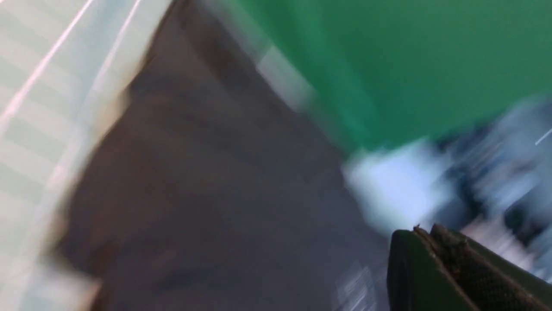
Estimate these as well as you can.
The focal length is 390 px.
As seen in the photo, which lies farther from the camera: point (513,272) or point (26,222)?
Point (26,222)
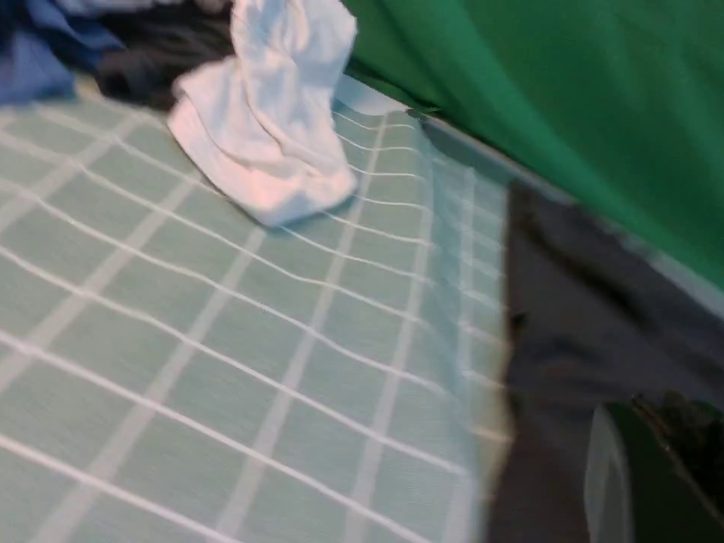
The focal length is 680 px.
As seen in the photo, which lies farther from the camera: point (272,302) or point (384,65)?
Point (384,65)
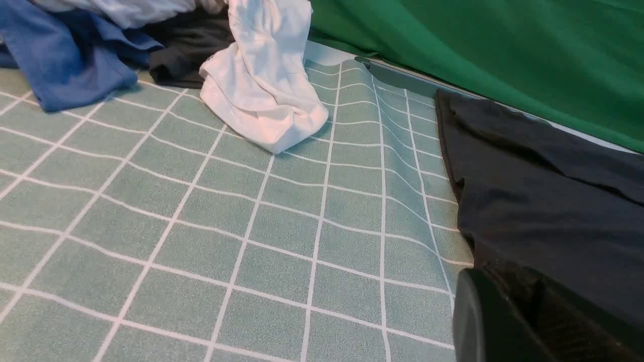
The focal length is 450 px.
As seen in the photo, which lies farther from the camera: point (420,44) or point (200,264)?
Point (420,44)
